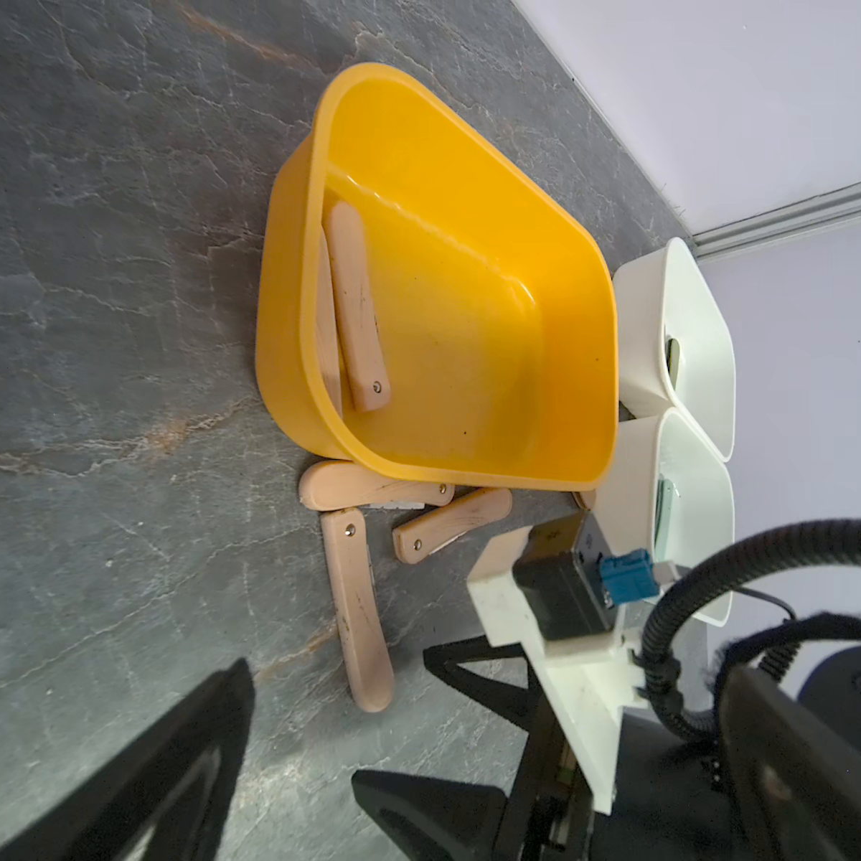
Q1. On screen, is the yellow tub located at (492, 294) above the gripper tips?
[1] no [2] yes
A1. 2

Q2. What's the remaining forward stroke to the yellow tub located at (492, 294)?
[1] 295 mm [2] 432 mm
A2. 1

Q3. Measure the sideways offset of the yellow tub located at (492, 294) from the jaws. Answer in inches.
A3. 0.6 in to the right.

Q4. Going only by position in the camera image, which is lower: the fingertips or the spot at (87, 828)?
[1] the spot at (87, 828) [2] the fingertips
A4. 1

